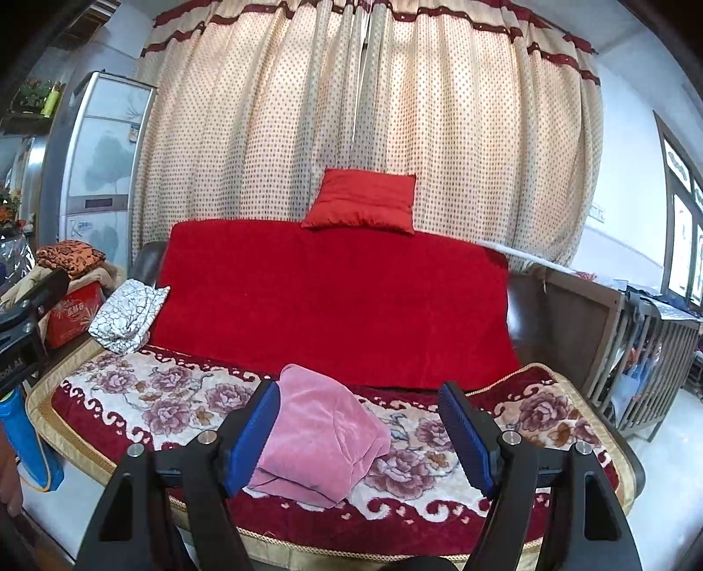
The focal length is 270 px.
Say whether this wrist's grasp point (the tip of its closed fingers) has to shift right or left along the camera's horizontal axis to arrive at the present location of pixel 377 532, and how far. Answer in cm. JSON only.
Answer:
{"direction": "right", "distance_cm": 3.2}

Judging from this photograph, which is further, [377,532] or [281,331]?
[281,331]

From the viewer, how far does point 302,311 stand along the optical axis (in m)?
0.852

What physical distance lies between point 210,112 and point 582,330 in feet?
6.055

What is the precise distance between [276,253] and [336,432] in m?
0.673

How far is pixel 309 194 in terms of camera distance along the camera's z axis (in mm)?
1097

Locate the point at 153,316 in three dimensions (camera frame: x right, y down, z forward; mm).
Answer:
(-756, 24, 801)

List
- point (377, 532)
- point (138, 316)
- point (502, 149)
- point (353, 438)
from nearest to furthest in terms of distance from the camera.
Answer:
1. point (377, 532)
2. point (353, 438)
3. point (138, 316)
4. point (502, 149)

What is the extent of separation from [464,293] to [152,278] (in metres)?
1.338

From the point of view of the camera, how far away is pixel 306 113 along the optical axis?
3.137 ft

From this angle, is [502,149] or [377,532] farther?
[502,149]

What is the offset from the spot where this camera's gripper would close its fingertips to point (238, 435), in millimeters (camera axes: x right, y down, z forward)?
(-42, 7, -49)

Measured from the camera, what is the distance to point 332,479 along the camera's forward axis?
0.338 meters

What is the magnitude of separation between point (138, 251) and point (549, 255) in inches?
86.61

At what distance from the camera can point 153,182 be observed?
101.8 cm

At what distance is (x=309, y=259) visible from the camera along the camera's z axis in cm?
89.9

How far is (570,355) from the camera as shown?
74.7 cm

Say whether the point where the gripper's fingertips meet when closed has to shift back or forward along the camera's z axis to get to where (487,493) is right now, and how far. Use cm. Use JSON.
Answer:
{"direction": "back", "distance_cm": 6.6}

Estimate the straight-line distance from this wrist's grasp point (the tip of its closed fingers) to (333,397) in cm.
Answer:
42.1

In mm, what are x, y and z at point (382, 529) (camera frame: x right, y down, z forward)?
(42, 350, 323)

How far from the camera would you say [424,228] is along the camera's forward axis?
1110 millimetres

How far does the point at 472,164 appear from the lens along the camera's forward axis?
3.227 feet

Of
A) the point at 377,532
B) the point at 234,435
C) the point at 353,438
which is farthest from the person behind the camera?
the point at 353,438

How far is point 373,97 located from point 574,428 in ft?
4.687

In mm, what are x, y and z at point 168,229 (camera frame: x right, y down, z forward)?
(-973, -417, 1108)

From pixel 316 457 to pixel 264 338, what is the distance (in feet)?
1.725
